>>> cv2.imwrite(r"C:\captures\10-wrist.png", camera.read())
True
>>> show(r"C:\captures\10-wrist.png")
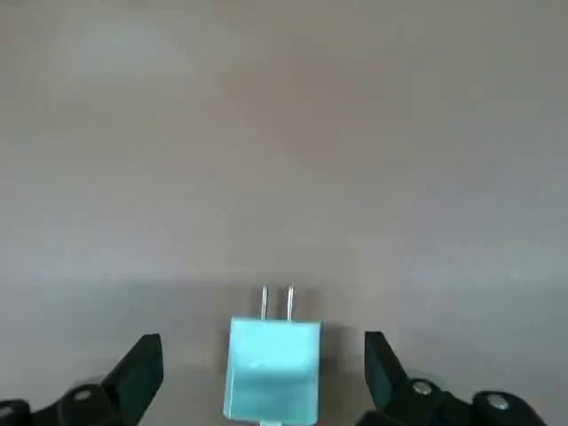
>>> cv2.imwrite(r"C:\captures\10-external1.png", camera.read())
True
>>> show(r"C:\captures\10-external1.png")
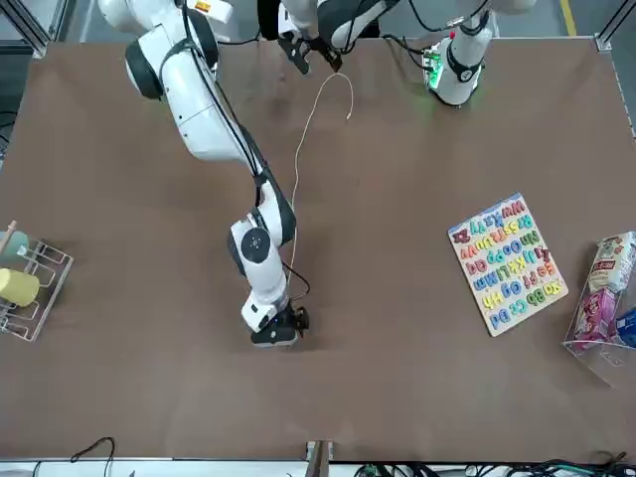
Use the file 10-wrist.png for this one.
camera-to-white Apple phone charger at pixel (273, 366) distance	154 mm
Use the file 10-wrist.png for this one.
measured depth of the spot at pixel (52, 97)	232 mm
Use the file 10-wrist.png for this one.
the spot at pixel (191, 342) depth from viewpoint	184 mm
